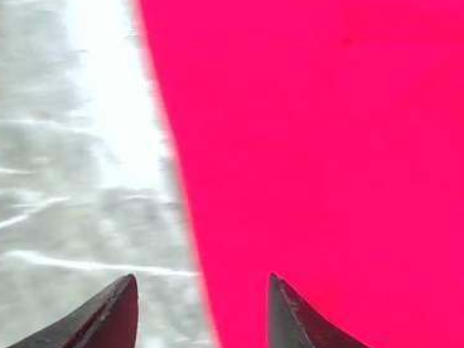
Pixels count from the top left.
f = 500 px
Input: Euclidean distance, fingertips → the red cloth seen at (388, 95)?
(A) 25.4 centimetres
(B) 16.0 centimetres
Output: B
